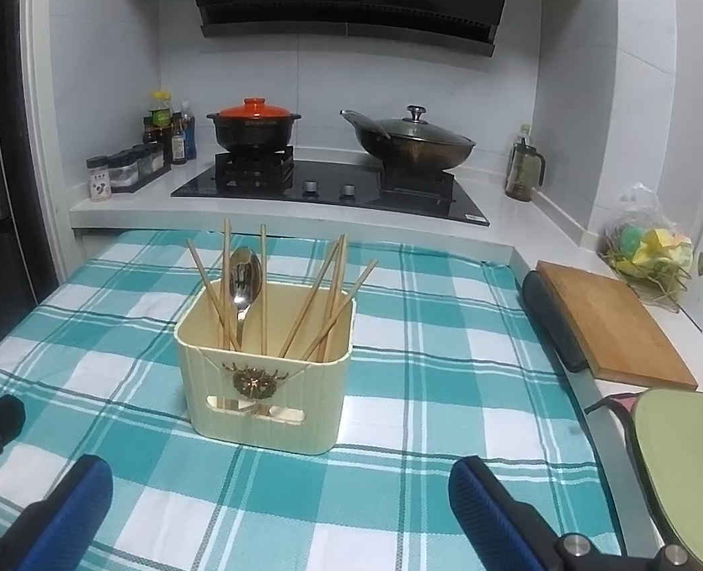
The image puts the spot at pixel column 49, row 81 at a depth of 25.4 inches.
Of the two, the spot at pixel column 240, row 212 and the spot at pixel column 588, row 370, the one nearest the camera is the spot at pixel column 588, row 370.
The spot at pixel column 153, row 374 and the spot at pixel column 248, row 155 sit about 28.9 inches from each other.
